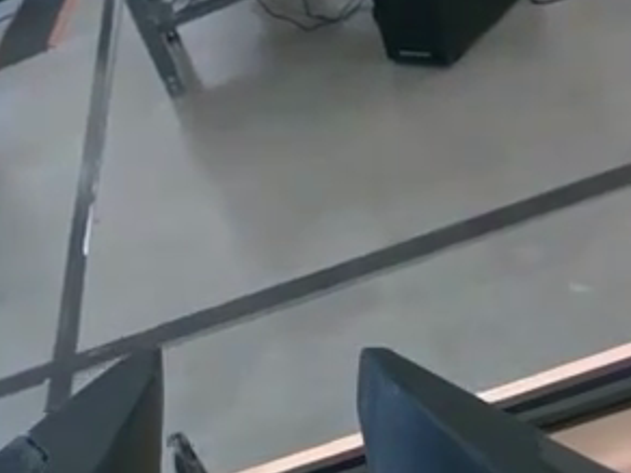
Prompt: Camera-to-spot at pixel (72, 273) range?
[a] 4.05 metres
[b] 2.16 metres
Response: b

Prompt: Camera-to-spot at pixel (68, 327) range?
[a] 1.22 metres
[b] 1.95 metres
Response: b

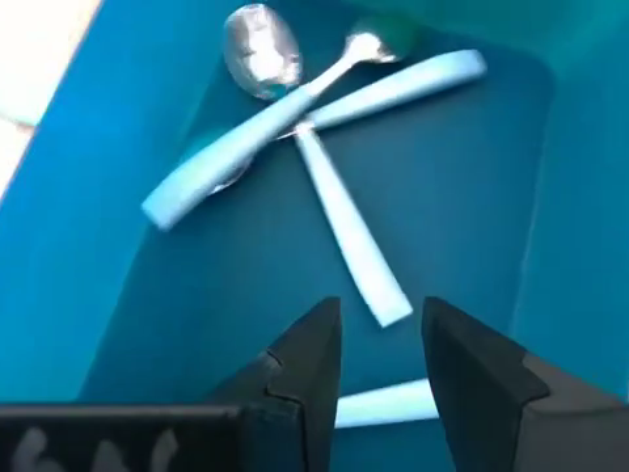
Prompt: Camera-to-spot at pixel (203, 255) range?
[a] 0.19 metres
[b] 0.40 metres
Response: a

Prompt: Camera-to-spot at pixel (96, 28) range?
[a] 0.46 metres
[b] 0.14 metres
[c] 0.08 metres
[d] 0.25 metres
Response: b

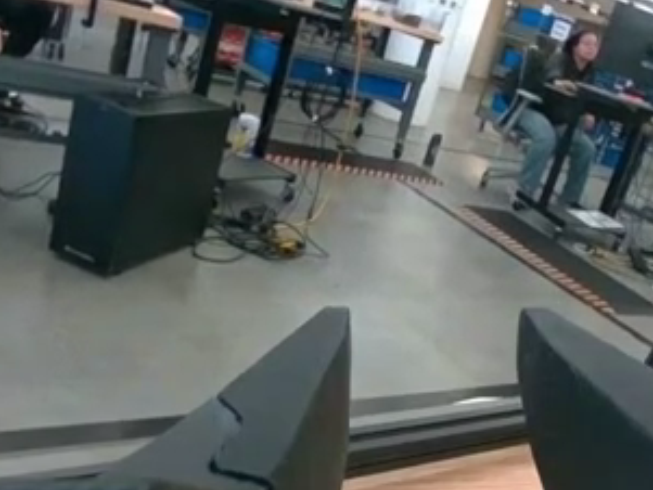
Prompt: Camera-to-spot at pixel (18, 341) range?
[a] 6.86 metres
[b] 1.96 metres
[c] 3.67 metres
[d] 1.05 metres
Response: b

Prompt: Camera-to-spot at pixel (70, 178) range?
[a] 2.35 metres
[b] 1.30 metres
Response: a

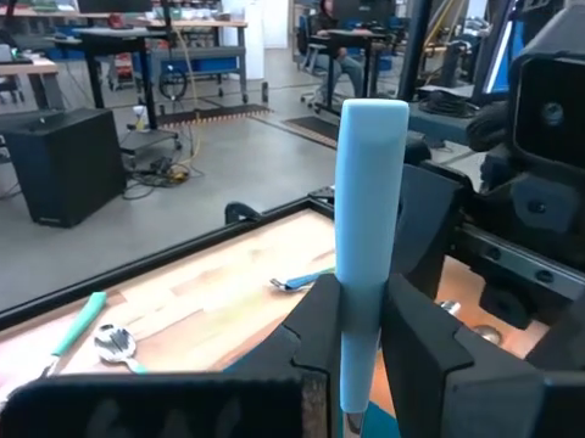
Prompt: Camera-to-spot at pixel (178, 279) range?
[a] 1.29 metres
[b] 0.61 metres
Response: b

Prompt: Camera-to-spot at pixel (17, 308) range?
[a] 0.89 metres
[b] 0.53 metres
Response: b

